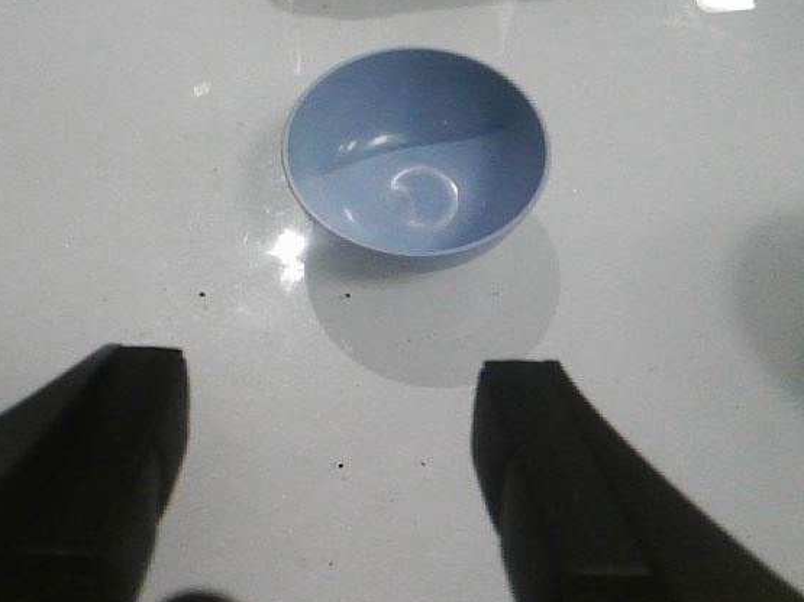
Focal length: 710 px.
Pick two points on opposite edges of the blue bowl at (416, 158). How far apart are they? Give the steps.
True span ≈ 13.1 cm
Edge pixels: (283, 152), (546, 152)
Apparent span = 546 − 283 = 263 px
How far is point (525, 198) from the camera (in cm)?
34.3
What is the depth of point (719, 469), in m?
0.32
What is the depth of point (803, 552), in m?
0.30
